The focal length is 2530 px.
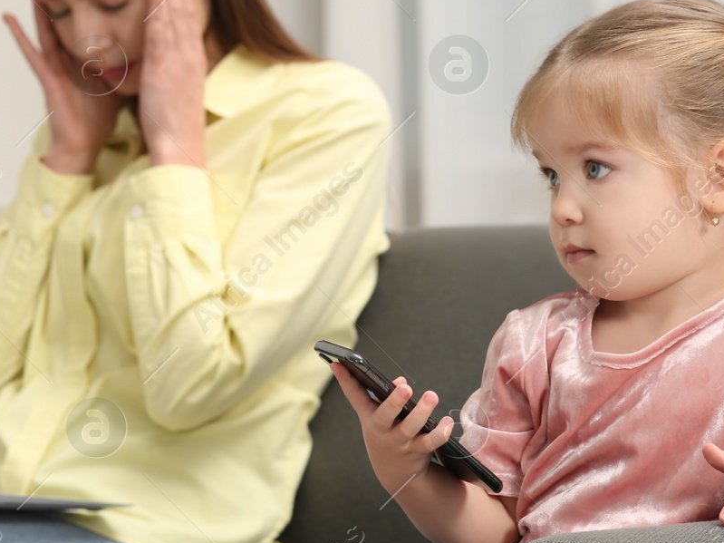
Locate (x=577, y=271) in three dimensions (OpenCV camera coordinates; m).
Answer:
(0.15, 0.00, 1.78)

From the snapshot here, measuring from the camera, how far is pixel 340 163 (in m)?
2.61

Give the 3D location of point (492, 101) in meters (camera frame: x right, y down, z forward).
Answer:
(0.20, -0.25, 3.81)

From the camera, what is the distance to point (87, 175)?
293 cm

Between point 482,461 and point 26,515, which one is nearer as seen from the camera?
point 482,461

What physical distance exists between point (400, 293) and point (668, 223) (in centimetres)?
103

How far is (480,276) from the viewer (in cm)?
266

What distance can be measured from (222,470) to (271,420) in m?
0.09

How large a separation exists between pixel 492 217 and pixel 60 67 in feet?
3.41

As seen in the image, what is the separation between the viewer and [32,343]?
2795 millimetres

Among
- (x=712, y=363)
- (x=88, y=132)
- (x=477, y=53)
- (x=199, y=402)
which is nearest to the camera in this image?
(x=712, y=363)

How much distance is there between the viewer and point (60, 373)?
273 centimetres

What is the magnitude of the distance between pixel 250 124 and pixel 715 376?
3.55 ft

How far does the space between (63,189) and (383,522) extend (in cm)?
61

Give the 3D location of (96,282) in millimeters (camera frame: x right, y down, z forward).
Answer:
(-283, 12, 2694)

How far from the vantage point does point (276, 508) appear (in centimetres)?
254

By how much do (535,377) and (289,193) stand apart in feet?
2.35

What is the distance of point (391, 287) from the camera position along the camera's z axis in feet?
9.14

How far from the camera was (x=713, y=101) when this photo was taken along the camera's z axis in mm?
1774

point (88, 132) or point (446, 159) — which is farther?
point (446, 159)

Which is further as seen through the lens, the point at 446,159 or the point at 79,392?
the point at 446,159

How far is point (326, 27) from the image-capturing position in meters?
4.31

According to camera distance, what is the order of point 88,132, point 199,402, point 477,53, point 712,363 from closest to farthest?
point 712,363
point 199,402
point 88,132
point 477,53
